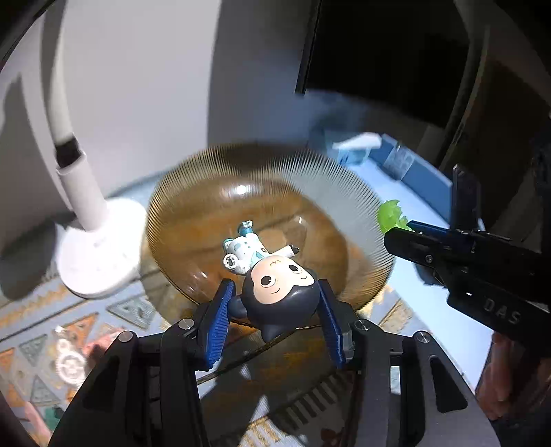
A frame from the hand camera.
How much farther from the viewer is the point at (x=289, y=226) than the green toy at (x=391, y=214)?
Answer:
approximately 150mm
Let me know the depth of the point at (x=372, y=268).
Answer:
approximately 203mm
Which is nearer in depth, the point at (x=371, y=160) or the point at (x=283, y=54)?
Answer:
the point at (x=283, y=54)
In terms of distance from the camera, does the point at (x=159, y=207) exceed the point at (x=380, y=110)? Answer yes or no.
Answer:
no
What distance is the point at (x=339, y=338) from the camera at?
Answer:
approximately 69mm
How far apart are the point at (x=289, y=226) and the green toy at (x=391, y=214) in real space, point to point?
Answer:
approximately 164mm
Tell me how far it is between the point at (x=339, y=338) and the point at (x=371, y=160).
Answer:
approximately 553mm
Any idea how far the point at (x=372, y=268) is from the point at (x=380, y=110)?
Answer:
approximately 544mm
